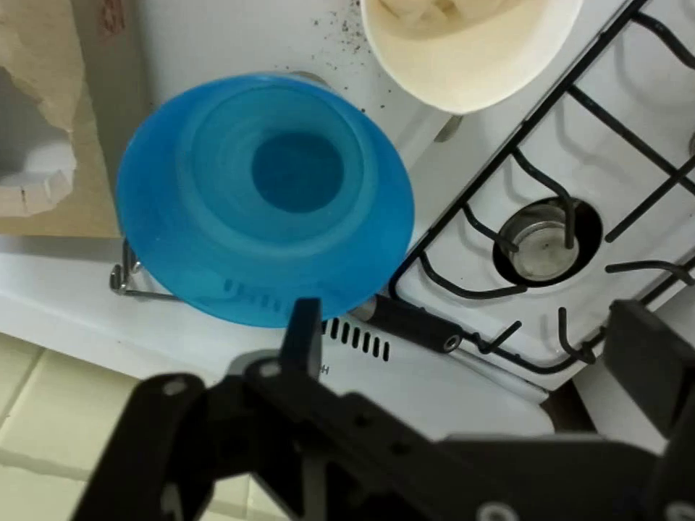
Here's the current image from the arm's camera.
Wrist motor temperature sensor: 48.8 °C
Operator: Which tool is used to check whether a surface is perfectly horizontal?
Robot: A spirit level
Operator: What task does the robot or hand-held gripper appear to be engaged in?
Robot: It appears to be handling kitchenware beside a stove.
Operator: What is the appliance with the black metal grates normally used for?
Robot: Cooking food over a flame
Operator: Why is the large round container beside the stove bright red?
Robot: The large round container beside the stove is blue, not red.
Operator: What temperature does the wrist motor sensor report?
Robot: The wrist motor sensor reports a temperature of 48.8 °C.
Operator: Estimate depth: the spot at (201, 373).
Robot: about 37.1 centimeters
